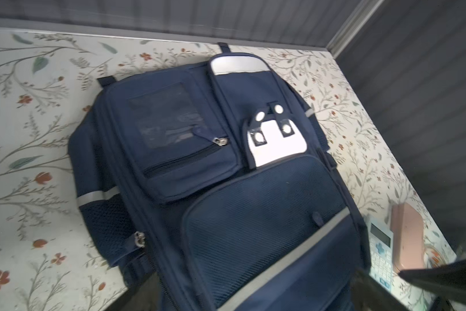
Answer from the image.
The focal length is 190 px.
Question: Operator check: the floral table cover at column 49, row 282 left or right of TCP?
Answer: Left

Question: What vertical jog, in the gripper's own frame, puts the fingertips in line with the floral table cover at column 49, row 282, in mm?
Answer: 110 mm down

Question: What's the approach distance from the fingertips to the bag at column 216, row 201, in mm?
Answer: 114 mm

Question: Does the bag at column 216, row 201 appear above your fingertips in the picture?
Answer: Yes

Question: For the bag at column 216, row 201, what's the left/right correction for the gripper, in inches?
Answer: 1.5 in left

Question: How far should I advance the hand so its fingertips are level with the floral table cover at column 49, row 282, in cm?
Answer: 7.7 cm

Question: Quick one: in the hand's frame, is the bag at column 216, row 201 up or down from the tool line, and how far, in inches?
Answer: 1.4 in down

